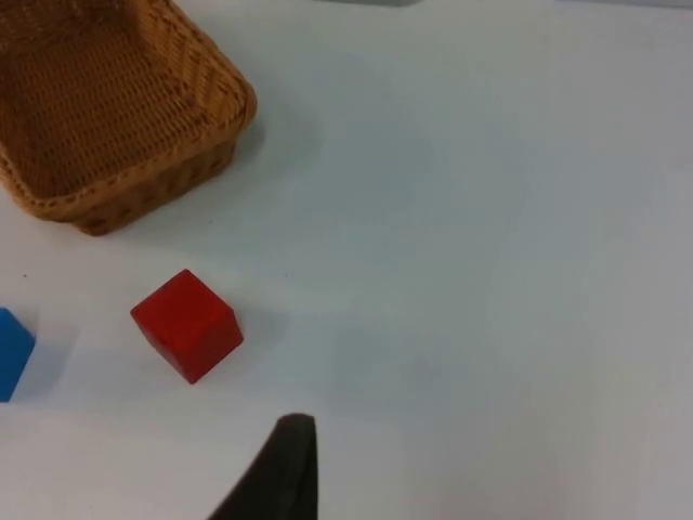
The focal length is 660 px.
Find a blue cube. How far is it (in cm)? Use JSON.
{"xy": [17, 341], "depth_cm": 46.0}
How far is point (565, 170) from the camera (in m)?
0.553
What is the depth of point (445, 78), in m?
0.617
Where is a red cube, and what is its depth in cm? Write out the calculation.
Pixel: (186, 322)
Edge pixels: (159, 289), (221, 360)
Size in the image = √((221 − 159)² + (360 − 289)²) = 94 px
Actual size ≈ 6.6 cm
Depth = focal length × actual size ÷ size in the image = 660 × 6.6 ÷ 94 = 46.3 cm
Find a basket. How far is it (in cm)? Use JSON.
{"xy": [126, 108], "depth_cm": 59.4}
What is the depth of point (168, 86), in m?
0.608
